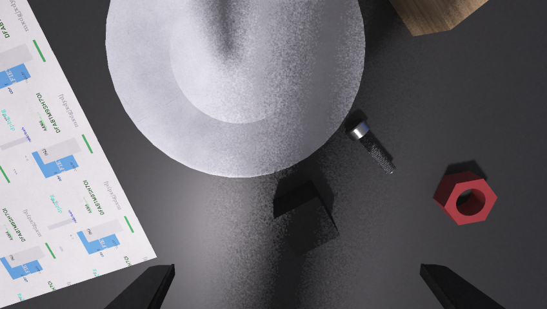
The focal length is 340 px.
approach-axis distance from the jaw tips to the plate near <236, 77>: 5.0 in
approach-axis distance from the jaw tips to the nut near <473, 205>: 4.9 in
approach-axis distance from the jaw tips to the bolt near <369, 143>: 4.8 in
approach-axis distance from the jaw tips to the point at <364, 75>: 5.2 in
